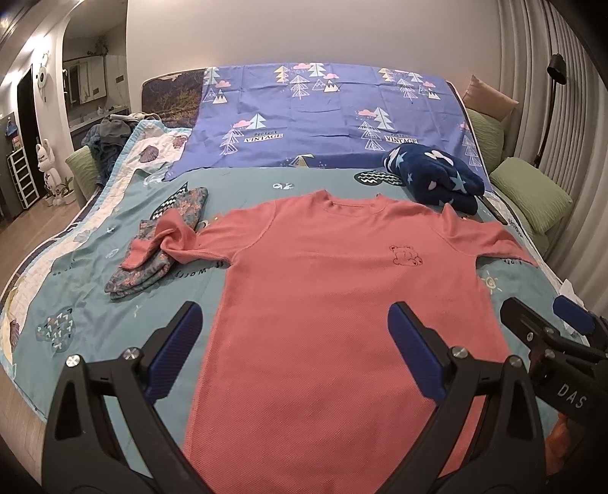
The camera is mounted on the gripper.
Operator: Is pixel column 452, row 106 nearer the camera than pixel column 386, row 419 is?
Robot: no
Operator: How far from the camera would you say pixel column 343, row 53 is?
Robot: 991mm
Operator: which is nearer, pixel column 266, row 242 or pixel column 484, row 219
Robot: pixel column 266, row 242
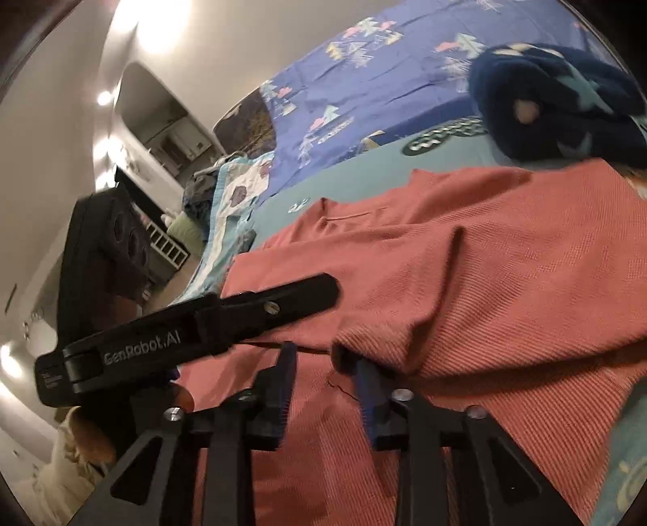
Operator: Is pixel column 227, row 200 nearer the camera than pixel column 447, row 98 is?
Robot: no
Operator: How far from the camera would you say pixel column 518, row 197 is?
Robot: 119mm
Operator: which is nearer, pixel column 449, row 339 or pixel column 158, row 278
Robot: pixel column 449, row 339
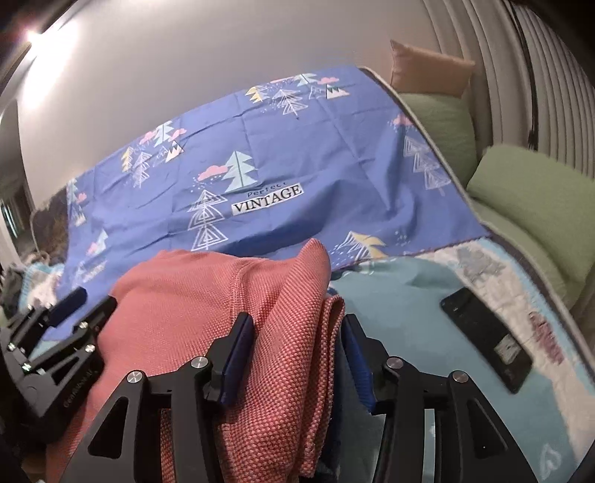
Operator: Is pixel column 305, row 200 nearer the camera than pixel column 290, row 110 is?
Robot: yes
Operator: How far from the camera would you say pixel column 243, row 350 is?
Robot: 86mm
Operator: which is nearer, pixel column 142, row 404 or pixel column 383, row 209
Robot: pixel column 142, row 404
